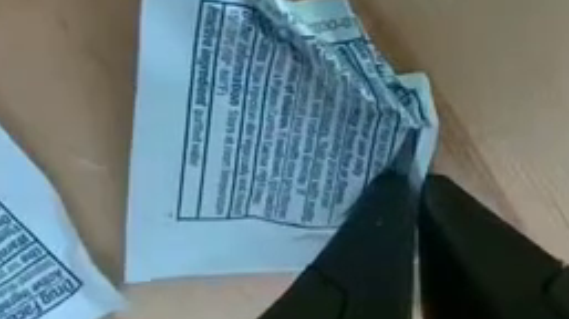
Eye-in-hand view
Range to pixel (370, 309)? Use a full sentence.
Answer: From where the picture was taken, pixel (370, 309) is about 0.067 meters away.
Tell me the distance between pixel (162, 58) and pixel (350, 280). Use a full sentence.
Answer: From pixel (162, 58) to pixel (350, 280) it is 0.043 meters.
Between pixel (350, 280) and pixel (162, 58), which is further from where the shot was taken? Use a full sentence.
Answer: Depth comparison of pixel (162, 58) and pixel (350, 280): the farther is pixel (162, 58).
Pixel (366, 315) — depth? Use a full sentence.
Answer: The image puts pixel (366, 315) at a depth of 0.066 meters.
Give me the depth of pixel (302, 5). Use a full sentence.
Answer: Seen from the camera, pixel (302, 5) lies at a depth of 0.097 meters.
